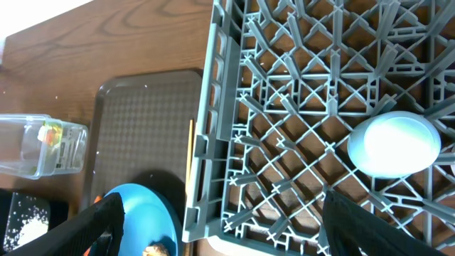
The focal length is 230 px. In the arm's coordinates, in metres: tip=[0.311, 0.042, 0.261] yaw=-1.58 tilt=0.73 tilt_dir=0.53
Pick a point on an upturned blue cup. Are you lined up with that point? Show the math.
Upturned blue cup: pixel (393, 144)
Going straight down, the gripper lands at: (304, 181)
Gap right in the image ≈ 0.092 m
Gap up in the image ≈ 0.040 m
Image right, in the arm's axes = (cos(yaw), sin(yaw)) = (cos(-1.58), sin(-1.58)) = (-0.009, -1.000)
Image up, in the arm's axes = (-sin(yaw), cos(yaw)) = (1.000, -0.009)
Move = gap right × image right + gap up × image up = 0.092 × (-0.009, -1.000) + 0.040 × (1.000, -0.009) = (0.039, -0.092) m
Target = tip + move = (0.311, 0.042) + (0.039, -0.092) = (0.350, -0.050) m
Length of the move = √(0.039² + (-0.092)²) = 0.100 m
Lined up (within 0.02 m)? 0.100 ≥ 0.02, so no
